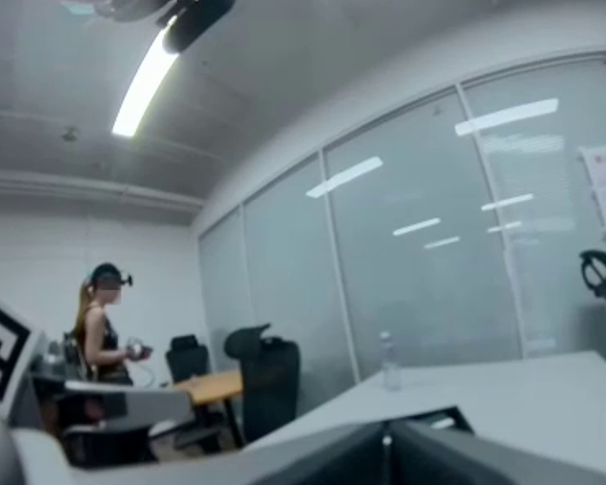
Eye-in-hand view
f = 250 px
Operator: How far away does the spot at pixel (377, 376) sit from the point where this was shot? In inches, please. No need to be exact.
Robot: Approximately 40 in
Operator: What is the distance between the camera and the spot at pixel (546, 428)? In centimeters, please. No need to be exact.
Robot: Approximately 24 cm
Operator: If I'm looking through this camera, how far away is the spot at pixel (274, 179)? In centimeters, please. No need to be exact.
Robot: Approximately 245 cm
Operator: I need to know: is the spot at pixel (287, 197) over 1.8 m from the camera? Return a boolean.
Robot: True
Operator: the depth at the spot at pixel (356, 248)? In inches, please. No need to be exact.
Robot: Approximately 66 in
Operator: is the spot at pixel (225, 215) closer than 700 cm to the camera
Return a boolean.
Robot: True
